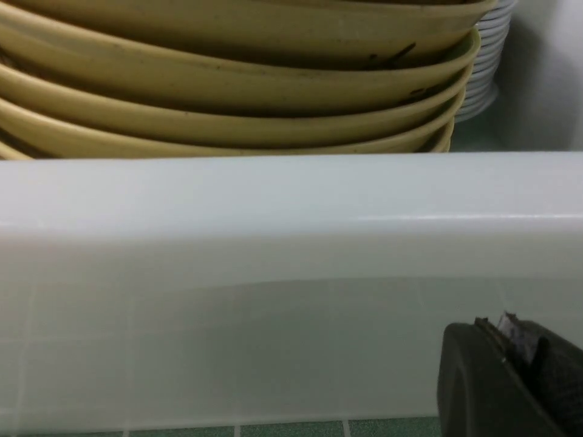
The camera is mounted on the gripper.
depth reading for the spot at <149, 183>	4.8 inches
range offset the spot at <351, 400> behind the spot at <368, 223>	3.2 inches
the spot at <115, 303> vs the spot at <180, 368> nearer camera	the spot at <115, 303>
proximity winner the spot at <54, 382> vs the spot at <68, 196>	the spot at <68, 196>
range the spot at <54, 382> to the spot at <180, 368>	1.6 inches
measured distance the spot at <149, 183> to the spot at <351, 400>	4.7 inches
